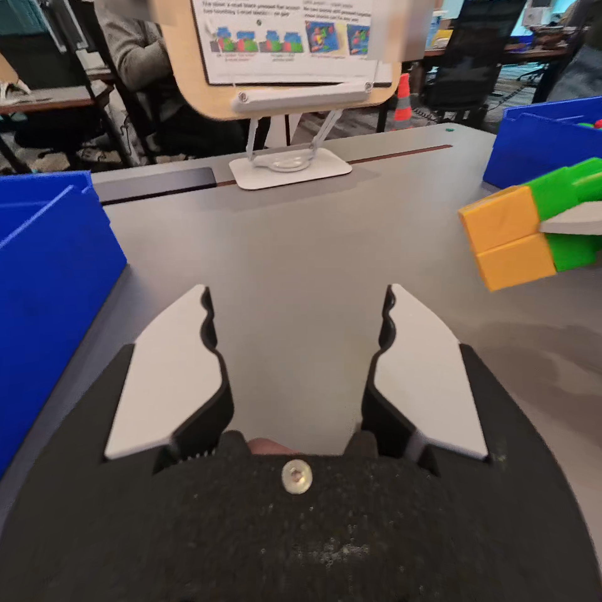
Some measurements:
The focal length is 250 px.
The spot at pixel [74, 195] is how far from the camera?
22.4 cm
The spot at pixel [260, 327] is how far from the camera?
23.9 cm
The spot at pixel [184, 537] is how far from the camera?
4.1 cm
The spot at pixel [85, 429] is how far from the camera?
6.1 cm
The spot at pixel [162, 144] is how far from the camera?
145.5 cm
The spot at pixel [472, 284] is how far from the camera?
27.0 cm
